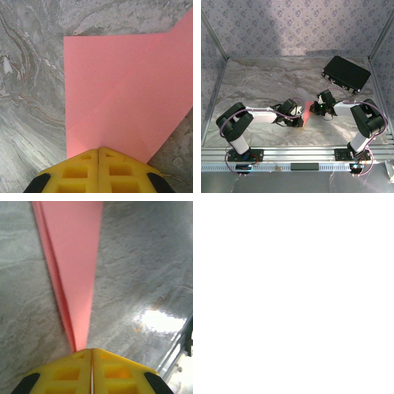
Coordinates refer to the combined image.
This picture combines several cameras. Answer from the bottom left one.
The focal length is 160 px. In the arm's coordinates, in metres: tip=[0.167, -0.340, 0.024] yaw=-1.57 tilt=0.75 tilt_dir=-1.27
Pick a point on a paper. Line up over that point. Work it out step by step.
Paper: pixel (73, 261)
Going straight down, the gripper lands at: (81, 350)
Offset right in the picture ≈ -0.004 m
Offset up in the picture ≈ 0.055 m
Picture right, in the arm's axes = (cos(yaw), sin(yaw)) = (cos(-1.57), sin(-1.57)) = (0.001, -1.000)
Picture up, in the arm's axes = (-sin(yaw), cos(yaw)) = (1.000, 0.001)
Move = offset right * picture right + offset up * picture up = -0.004 * (0.001, -1.000) + 0.055 * (1.000, 0.001) = (0.055, 0.004) m
Goal = tip + move = (0.167, -0.340) + (0.055, 0.004) = (0.222, -0.336) m
Length of the move = sqrt(0.055^2 + 0.004^2) = 0.055 m
Lined up before the move (within 0.02 m)? 0.055 >= 0.02, so no
